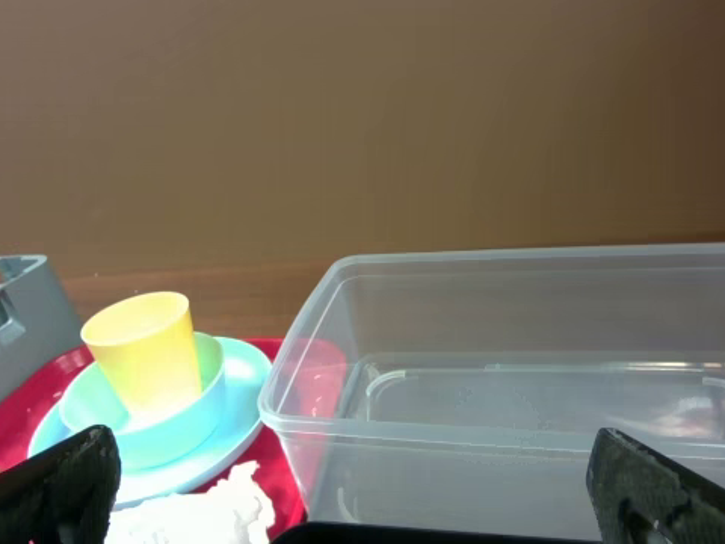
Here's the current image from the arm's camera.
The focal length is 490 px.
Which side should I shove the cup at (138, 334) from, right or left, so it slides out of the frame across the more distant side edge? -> left
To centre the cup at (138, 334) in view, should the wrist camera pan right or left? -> left
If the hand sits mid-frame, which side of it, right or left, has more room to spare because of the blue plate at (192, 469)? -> right
